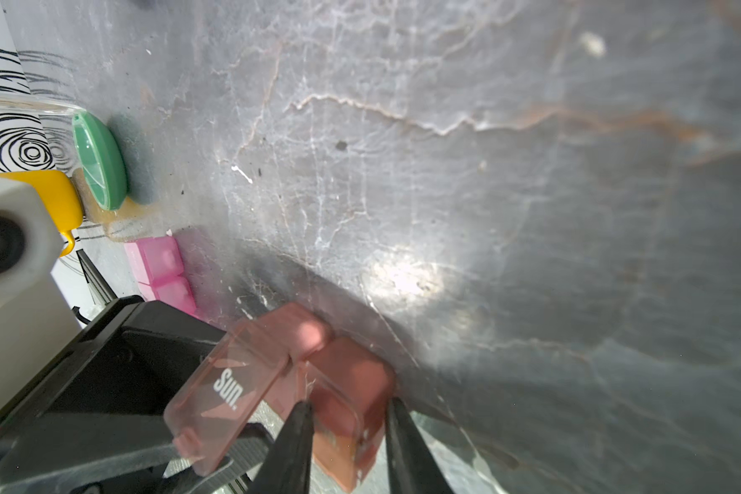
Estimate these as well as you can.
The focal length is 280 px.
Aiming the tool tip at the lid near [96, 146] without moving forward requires 0.186 m to the left and 0.060 m up.
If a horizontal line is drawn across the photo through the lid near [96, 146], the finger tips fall below it.
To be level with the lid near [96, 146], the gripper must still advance 0.152 m.
